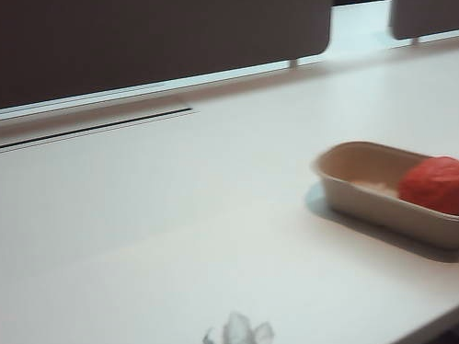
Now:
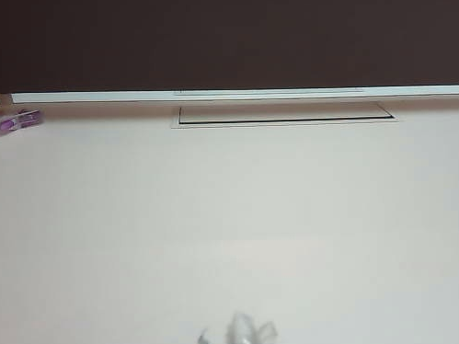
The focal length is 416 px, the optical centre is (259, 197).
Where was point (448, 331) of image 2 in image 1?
[226, 306]
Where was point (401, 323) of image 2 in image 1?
[186, 312]
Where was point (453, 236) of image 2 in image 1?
[237, 216]
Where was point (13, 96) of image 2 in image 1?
out of view
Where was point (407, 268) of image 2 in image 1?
[195, 257]
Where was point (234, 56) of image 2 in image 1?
[9, 70]
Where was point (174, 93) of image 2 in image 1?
out of view
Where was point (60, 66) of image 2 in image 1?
out of view
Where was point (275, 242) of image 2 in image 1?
[67, 267]
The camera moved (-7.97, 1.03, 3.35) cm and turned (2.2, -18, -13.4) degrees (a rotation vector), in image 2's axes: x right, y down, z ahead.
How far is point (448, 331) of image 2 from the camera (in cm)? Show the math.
Match in image 1: (226, 306)
Lens distortion: small
With the camera's turn undone = (226, 306) rotated by (-2.2, 18, 13.4) degrees = (330, 330)
Parallax in x = 330 - 448 = -118 px
Pixels from centre = 330 - 259 = 71 px
Depth = (focal length · move right - pixels from centre · move ahead) / parallax = (416 · (-7.97) - 71 · 3.35) / (-118) = (-3315.52 - 237.85) / (-118) = -3553.37 / (-118) = 30.1 cm
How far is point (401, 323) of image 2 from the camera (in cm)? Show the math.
Match in image 1: (186, 312)
Lens distortion: small
With the camera's turn undone = (186, 312) rotated by (-2.2, 18, 13.4) degrees = (290, 323)
Parallax in x = 290 - 401 = -111 px
Pixels from centre = 290 - 259 = 31 px
Depth = (focal length · move right - pixels from centre · move ahead) / parallax = (416 · (-7.97) - 31 · 3.35) / (-111) = (-3315.52 - 103.85) / (-111) = -3419.37 / (-111) = 30.8 cm
